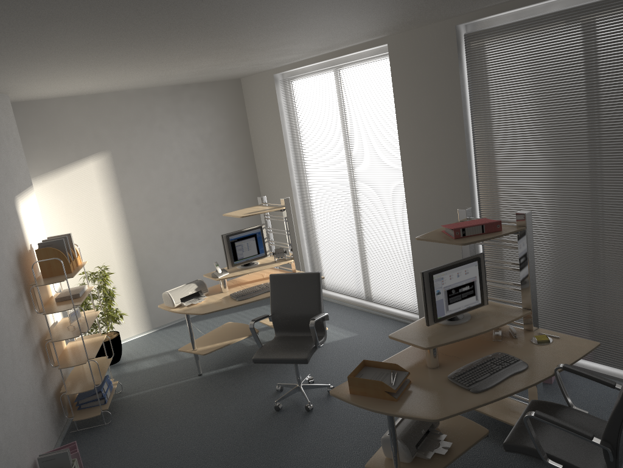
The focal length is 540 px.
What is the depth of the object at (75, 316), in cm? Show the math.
Opposite edges: (69, 321), (83, 313)
True size: about 14.9 cm
Size in pixels = sqrt((83 - 69)^2 + (321 - 313)^2) = 16 px
Depth = focal length * true size / size in pixels = 540 * 14.9 / 16 = 502.9 cm
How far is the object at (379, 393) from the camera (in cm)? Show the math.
Opposite edges: (349, 392), (410, 384)
True size: about 37.2 cm
Size in pixels = sqrt((410 - 349)^2 + (392 - 384)^2) = 62 px
Depth = focal length * true size / size in pixels = 540 * 37.2 / 62 = 324.0 cm
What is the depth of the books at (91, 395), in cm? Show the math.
Opposite edges: (76, 405), (112, 381)
True size: about 39.7 cm
Size in pixels = sqrt((112 - 76)^2 + (405 - 381)^2) = 43 px
Depth = focal length * true size / size in pixels = 540 * 39.7 / 43 = 498.6 cm
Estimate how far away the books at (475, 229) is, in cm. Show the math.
Opposite edges: (443, 231), (501, 222)
True size: about 39.6 cm
Size in pixels = sqrt((501 - 443)^2 + (231 - 222)^2) = 59 px
Depth = focal length * true size / size in pixels = 540 * 39.6 / 59 = 362.4 cm
